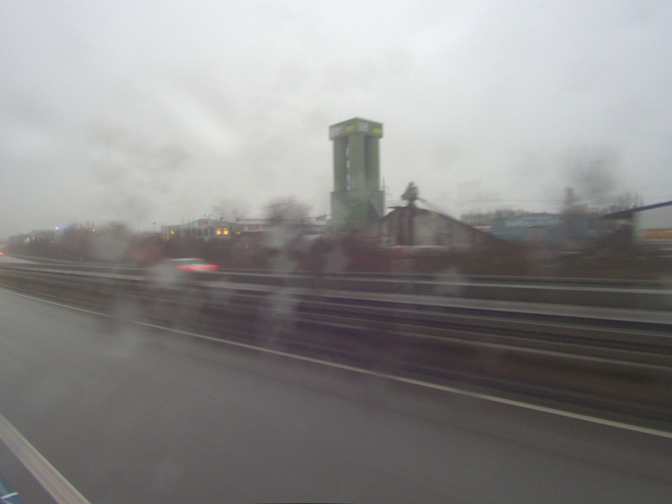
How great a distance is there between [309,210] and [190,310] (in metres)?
25.6

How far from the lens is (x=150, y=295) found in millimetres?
11071

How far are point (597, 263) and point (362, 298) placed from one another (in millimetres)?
14938

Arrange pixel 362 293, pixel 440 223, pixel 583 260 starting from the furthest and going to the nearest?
pixel 440 223 > pixel 583 260 > pixel 362 293

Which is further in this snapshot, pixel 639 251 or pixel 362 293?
pixel 639 251

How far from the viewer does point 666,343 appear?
4500 mm

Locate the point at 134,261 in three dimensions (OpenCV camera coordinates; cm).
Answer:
(-2401, 105, 4845)

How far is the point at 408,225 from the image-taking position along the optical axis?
248ft

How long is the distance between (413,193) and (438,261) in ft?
181

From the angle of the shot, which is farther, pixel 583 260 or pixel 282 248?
pixel 282 248

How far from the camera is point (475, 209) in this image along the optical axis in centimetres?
2114

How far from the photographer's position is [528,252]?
21303mm

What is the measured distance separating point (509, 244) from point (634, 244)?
526 cm

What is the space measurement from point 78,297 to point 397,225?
63.8 m

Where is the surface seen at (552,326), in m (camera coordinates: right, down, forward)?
(2.57, 0.86, 5.18)

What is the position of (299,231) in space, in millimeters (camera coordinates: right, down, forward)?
(-3060, -1635, 34272)

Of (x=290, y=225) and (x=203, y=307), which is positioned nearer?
(x=203, y=307)

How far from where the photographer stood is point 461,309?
21.2 feet

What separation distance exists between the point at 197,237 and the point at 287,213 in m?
19.7

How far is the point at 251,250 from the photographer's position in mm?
40235

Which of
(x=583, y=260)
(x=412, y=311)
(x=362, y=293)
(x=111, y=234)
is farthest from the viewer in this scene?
(x=111, y=234)

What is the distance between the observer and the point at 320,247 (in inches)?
1216

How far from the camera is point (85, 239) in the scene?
2783 inches
